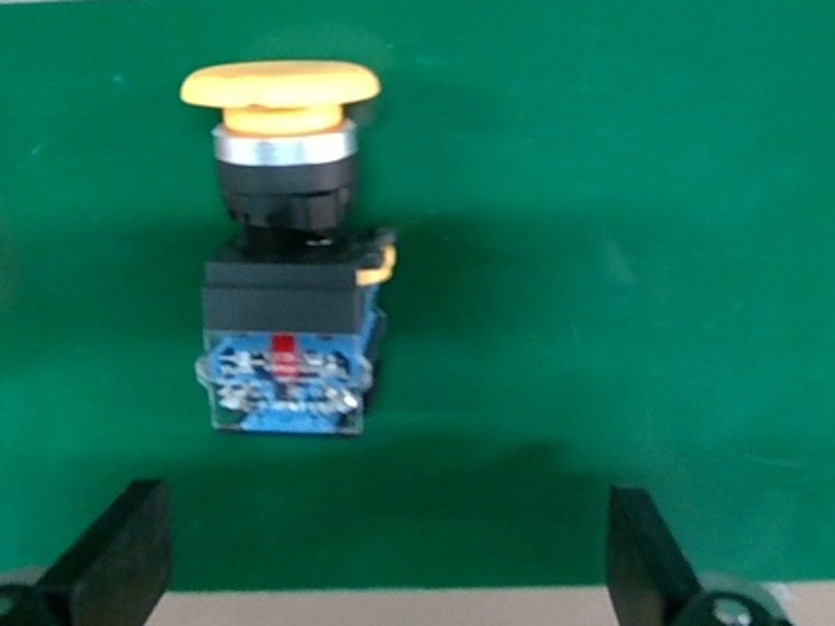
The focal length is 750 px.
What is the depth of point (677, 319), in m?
0.175
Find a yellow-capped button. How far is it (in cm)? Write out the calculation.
Position in the image: (267, 97)
Edges: (182, 97), (372, 97)
Apparent size = 372 - 182 = 190 px
Actual size ≈ 3.9 cm
Depth = focal length * actual size / apparent size = 750 * 3.9 / 190 = 15.4 cm
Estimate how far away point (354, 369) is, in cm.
15.1
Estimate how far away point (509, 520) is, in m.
0.184
